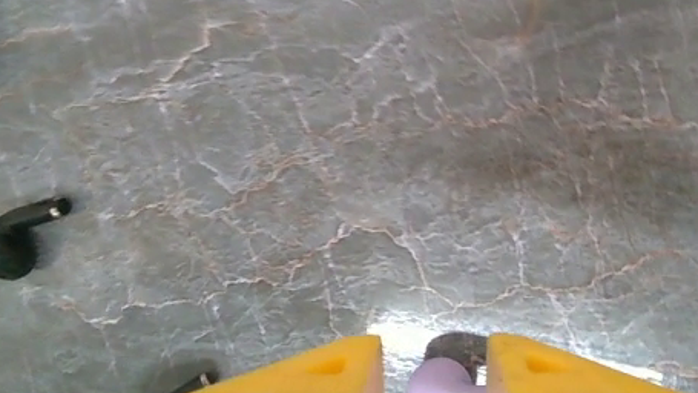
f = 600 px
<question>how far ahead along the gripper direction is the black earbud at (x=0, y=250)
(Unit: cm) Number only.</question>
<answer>6.4</answer>
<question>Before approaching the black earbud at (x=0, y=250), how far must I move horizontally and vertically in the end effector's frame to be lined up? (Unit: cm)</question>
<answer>left: 12.0; down: 2.8</answer>
